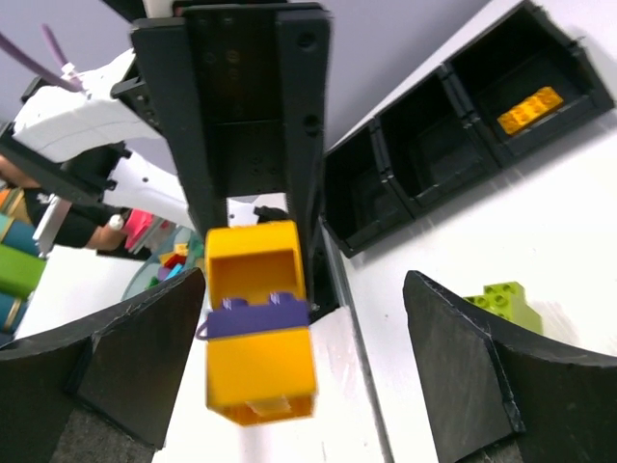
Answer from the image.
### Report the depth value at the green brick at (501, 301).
The green brick at (501, 301) sits about 12.9 inches away.

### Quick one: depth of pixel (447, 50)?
It's 25.8 inches away.

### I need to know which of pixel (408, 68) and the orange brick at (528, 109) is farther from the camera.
Pixel (408, 68).

